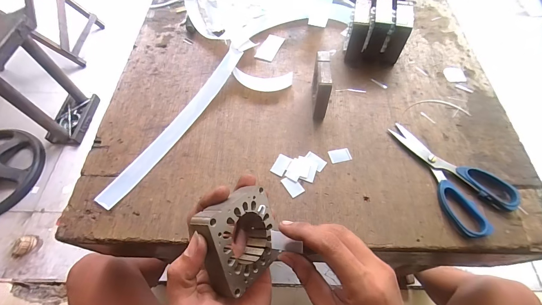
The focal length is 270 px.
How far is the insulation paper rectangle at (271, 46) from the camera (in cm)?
50.4
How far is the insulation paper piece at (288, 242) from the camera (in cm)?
25.0
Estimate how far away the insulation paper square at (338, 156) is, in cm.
38.7
